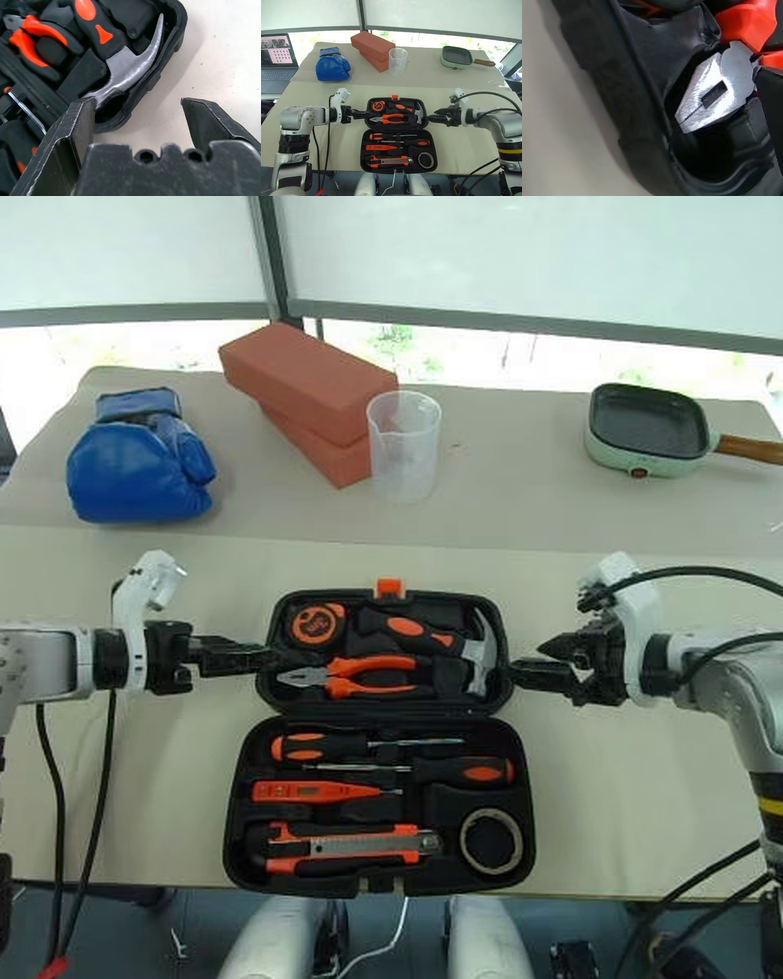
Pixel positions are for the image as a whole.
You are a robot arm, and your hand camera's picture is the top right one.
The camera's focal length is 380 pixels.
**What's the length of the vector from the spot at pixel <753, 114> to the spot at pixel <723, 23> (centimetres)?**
3.8

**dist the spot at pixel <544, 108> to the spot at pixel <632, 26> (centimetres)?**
3.7

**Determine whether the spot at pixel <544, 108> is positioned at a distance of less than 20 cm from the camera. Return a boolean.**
true

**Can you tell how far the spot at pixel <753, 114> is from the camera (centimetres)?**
13.9

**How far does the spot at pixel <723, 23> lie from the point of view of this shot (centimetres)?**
15.2

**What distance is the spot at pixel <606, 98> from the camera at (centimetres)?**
11.7

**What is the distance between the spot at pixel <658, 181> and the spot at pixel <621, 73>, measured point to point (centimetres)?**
3.5

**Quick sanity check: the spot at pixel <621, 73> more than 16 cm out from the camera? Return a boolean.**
false

